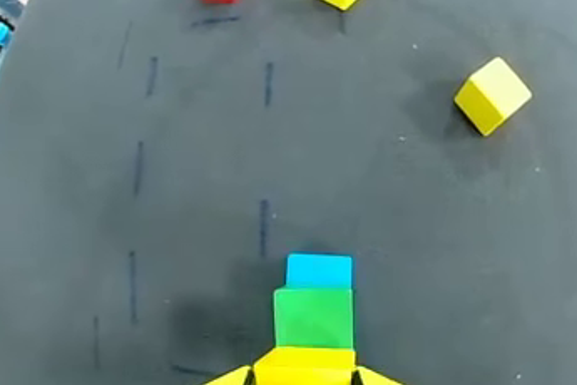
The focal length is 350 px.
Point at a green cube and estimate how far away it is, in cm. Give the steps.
Location: (313, 318)
Opposite edges: (275, 318), (352, 318)
Size in the image = 352 − 275 = 77 px
Real size ≈ 2.9 cm
Distance = focal length × real size / size in the image = 350 × 2.9 / 77 = 13.2 cm
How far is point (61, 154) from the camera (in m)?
0.21
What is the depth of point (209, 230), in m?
0.20
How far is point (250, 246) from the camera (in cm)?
19.5
